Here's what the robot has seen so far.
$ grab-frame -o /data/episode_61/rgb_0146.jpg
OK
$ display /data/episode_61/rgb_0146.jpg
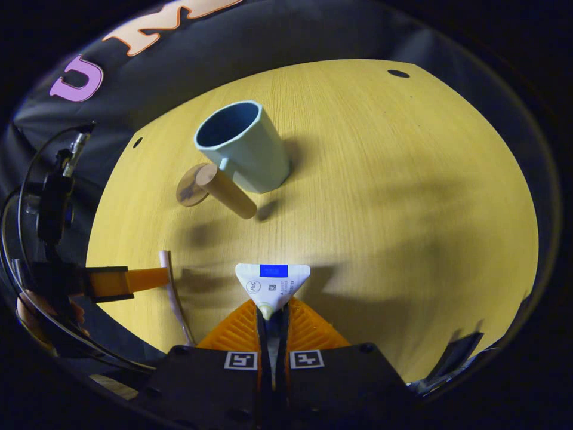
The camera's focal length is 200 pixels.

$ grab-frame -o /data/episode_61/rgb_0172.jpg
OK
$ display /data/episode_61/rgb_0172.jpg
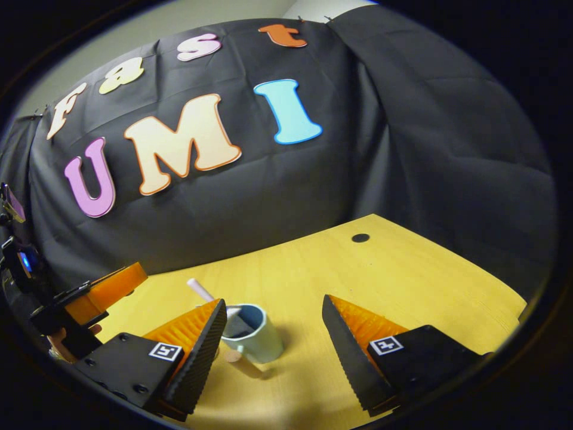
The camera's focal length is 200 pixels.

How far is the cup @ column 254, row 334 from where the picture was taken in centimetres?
18.5
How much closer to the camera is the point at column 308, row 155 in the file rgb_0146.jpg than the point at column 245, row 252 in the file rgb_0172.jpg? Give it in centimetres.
43.3
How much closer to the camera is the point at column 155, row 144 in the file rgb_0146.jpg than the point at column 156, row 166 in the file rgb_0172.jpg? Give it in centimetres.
11.7
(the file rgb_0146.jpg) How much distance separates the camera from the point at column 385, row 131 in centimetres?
22.6
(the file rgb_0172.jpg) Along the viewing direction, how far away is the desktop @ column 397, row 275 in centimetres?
33.1
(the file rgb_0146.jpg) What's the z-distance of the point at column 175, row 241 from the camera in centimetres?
24.3
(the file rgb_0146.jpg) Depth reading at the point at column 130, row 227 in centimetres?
30.5
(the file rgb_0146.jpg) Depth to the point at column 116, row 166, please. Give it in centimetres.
51.0
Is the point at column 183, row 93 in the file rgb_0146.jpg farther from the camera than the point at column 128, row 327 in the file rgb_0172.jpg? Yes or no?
Yes
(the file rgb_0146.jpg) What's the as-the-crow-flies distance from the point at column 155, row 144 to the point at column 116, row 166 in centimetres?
30.9
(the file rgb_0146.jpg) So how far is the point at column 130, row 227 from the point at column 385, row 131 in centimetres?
50.0
